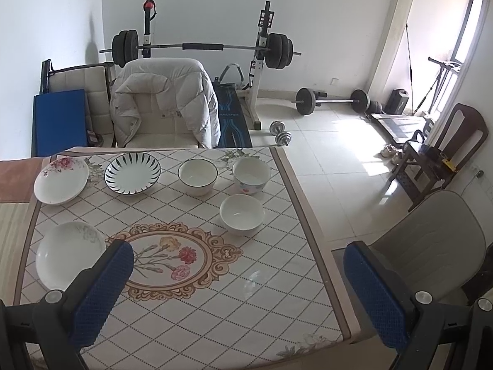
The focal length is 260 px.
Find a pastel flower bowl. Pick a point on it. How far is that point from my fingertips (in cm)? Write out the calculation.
Where the fingertips would meet: pixel (239, 239), depth ≈ 12.9 cm
Pastel flower bowl: pixel (252, 174), depth ≈ 80.7 cm
Forward = object depth - fingertip depth = 80.7 - 12.9 = 67.8 cm
Right of the fingertips ≈ 4.6 cm
Down from the fingertips ≈ -2.0 cm
Total distance = sqrt(forward^2 + right^2 + down^2) = sqrt(67.8^2 + 4.6^2 + (-2.0)^2) = 68.0 cm
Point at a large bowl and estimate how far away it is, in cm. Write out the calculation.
Location: (240, 212)
Opposite edges: (219, 214), (264, 214)
Size in the image = 264 - 219 = 45 px
Real size ≈ 12.3 cm
Depth = focal length * real size / size in the image = 260 * 12.3 / 45 = 71.1 cm
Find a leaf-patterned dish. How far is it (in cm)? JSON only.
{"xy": [132, 172], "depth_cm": 76.6}
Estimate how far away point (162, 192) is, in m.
0.727
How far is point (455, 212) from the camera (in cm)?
66.5
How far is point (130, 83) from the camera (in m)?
1.142
